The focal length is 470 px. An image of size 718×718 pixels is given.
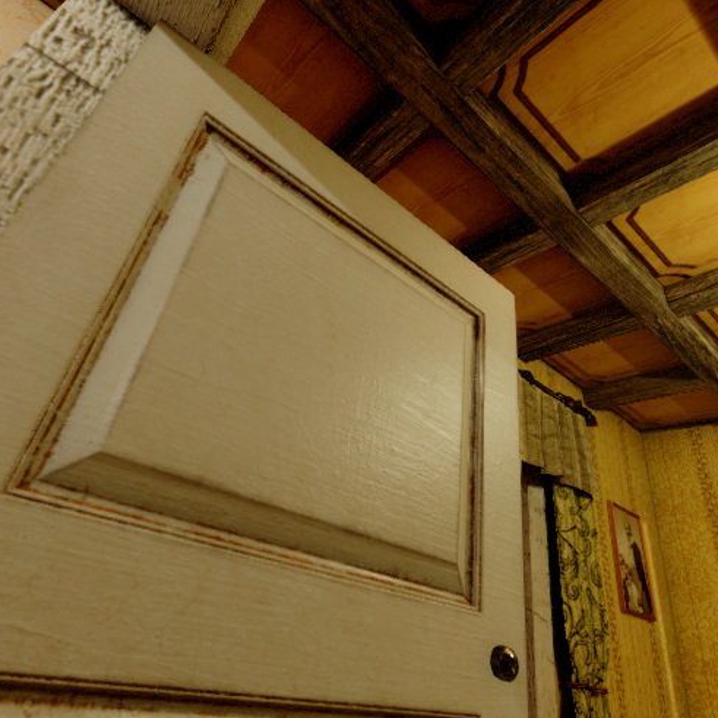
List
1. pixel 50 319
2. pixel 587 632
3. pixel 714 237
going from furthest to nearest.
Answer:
pixel 587 632
pixel 714 237
pixel 50 319

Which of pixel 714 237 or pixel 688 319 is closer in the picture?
pixel 714 237

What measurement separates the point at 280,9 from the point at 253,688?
1.83 m

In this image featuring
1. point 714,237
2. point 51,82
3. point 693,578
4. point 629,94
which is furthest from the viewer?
point 693,578

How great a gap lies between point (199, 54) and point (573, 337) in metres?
2.49

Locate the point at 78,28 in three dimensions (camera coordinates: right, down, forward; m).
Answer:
(-0.48, -0.56, 0.73)

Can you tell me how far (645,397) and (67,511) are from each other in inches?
139

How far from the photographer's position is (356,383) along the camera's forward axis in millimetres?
890

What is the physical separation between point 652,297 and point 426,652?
2.16 m

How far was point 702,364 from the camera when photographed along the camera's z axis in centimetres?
279

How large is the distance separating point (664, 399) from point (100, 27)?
12.7ft

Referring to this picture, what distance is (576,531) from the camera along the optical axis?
2628mm

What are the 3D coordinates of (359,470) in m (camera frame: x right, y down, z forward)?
(0.00, 0.19, 0.84)

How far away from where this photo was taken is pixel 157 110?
2.49 feet

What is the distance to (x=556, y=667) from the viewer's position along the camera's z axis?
2.43m

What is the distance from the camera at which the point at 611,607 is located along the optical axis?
2913 millimetres

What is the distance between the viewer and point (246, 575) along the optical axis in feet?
2.17

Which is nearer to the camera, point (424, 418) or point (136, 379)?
point (136, 379)

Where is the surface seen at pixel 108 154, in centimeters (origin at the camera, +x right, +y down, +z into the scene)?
(-39, -32, 68)

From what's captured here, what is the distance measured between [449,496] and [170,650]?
572 millimetres

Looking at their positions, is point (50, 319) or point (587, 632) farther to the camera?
point (587, 632)

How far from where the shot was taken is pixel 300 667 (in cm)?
68

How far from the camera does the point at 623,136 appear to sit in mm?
1743
